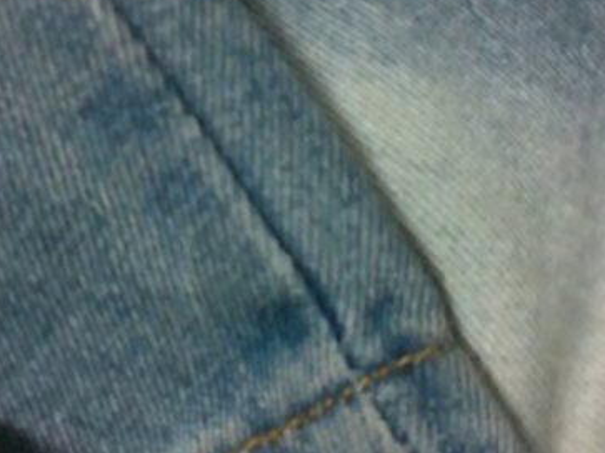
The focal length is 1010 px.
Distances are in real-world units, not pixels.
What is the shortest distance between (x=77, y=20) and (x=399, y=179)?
38 mm

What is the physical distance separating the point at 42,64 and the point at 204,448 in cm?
4.4

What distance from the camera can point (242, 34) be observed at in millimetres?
108

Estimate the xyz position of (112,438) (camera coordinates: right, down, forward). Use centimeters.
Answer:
(-2.0, 2.3, 10.8)

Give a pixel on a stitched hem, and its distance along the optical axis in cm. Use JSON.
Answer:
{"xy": [302, 410], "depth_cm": 10.9}

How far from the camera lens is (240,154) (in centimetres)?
10.7

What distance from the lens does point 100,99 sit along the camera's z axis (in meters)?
0.105

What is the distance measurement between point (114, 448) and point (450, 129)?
51 millimetres

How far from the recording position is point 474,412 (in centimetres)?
11.2

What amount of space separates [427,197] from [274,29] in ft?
0.083

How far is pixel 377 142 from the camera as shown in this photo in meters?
0.113

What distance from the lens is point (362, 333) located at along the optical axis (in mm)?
109

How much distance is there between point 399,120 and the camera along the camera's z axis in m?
0.113

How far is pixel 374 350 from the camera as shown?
0.359 feet

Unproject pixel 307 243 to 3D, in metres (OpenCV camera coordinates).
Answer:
(0.001, 0.002, 0.108)
